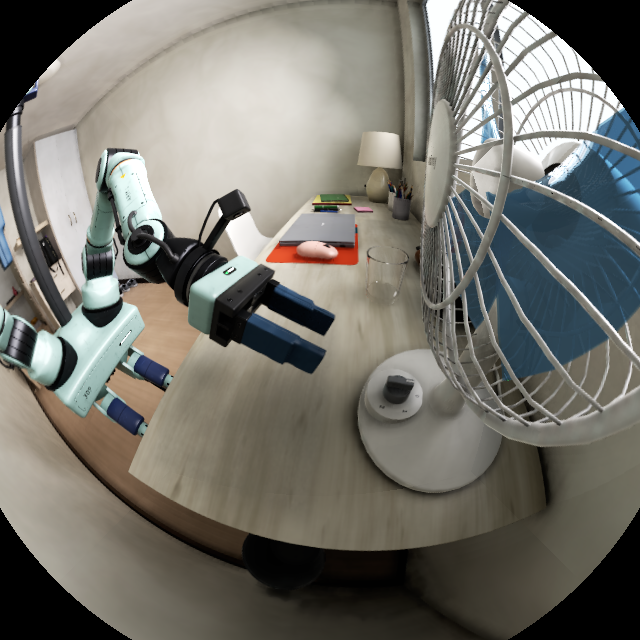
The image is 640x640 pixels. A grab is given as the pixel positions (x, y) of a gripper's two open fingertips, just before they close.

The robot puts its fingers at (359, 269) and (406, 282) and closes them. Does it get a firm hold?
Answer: Yes

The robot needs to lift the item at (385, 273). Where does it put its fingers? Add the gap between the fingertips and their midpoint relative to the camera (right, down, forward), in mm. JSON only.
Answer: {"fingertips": [[360, 272], [409, 280]], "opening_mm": 89, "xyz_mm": [117, -78, 385]}

